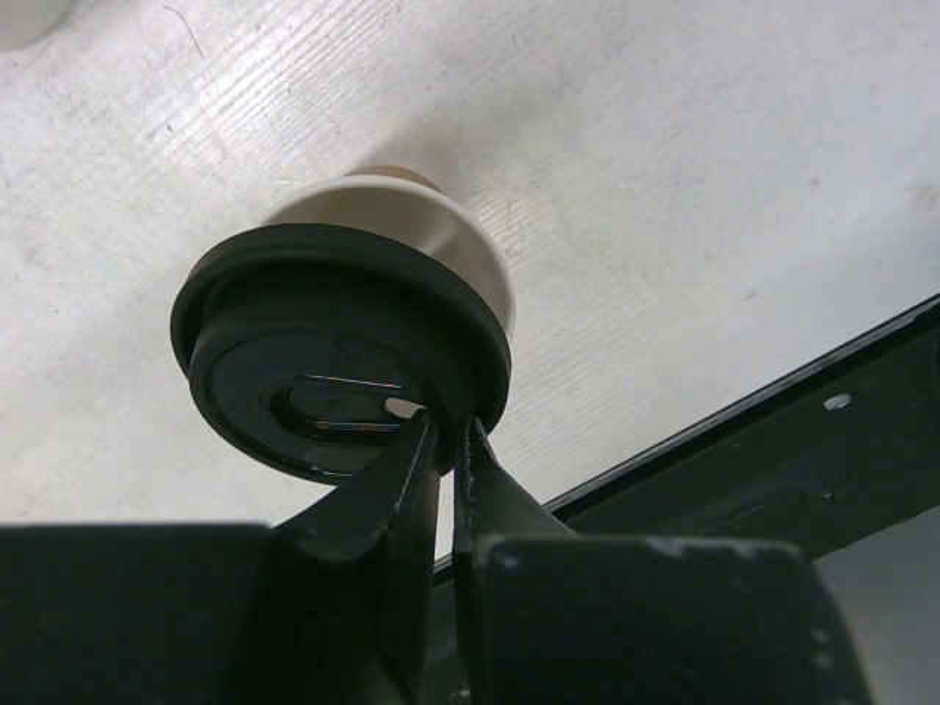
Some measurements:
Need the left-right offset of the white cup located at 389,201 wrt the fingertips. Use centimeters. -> 1.6 cm to the left
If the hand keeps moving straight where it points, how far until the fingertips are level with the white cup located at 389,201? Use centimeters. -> 4.4 cm
